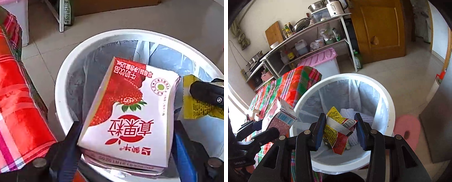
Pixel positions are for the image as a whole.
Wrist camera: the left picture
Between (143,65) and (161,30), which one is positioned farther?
(161,30)

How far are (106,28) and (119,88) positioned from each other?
1117mm

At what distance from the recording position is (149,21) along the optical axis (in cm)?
131.3

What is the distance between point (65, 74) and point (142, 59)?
0.154 meters

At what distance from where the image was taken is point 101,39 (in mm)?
270

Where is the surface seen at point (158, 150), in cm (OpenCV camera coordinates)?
(2.4, 3.1, 9.5)

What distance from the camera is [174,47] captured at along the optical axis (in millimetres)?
301

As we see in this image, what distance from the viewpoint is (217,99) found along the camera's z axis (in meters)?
0.148

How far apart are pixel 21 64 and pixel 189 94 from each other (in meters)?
0.223

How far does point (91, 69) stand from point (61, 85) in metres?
0.084

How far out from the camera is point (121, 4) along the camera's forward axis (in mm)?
1303

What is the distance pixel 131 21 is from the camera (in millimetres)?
1263

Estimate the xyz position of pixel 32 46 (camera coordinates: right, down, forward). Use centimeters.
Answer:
(-43.8, -23.6, 96.1)

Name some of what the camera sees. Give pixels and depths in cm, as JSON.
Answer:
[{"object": "white lined trash bin", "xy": [66, 76], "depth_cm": 21.7}, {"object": "yellow wrapper", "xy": [194, 107], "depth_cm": 17.7}, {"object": "strawberry milk carton", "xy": [132, 110], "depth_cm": 11.0}]

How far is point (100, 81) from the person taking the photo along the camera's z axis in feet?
1.012

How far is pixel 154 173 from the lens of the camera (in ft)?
0.319

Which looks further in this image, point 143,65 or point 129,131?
point 143,65

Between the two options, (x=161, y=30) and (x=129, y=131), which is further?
(x=161, y=30)
